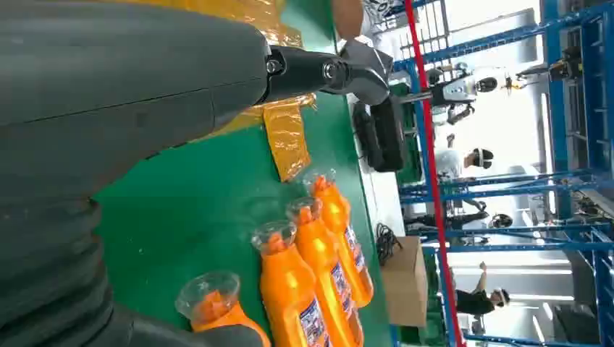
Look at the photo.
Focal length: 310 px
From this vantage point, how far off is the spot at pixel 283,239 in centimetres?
42.9 cm
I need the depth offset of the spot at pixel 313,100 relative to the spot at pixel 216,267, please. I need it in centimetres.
33.6 cm
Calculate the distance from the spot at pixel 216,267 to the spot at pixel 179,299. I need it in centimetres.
6.8 cm
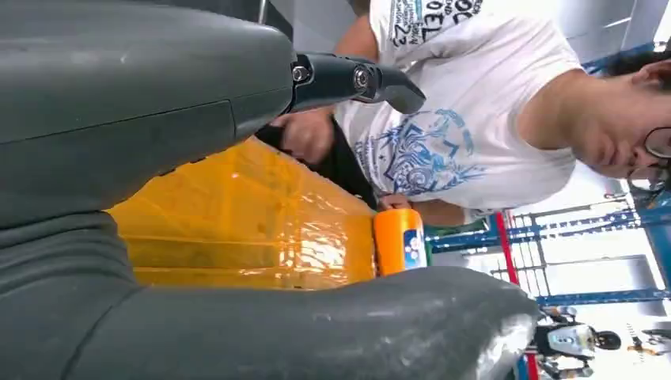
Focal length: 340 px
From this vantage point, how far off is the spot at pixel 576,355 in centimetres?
363.2 cm
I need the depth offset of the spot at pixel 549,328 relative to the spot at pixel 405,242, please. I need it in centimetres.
328.1 cm
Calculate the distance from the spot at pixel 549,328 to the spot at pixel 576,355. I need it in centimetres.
34.0 cm
